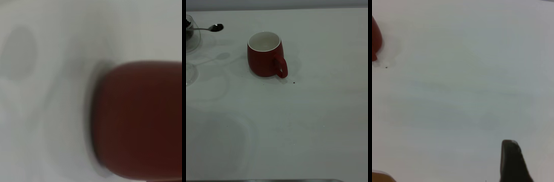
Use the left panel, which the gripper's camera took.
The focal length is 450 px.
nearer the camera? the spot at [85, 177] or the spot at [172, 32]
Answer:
The spot at [85, 177], by the look of it.
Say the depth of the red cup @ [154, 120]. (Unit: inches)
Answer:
Roughly 11.9 in from the viewpoint.
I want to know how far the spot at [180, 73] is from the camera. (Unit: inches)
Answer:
Maybe 12.5 in.
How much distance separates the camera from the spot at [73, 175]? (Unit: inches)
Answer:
12.0 in, roughly.
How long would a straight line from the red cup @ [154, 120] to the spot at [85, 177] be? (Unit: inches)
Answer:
About 2.6 in, straight-line.
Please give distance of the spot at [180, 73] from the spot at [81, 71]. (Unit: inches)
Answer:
About 2.7 in, straight-line.
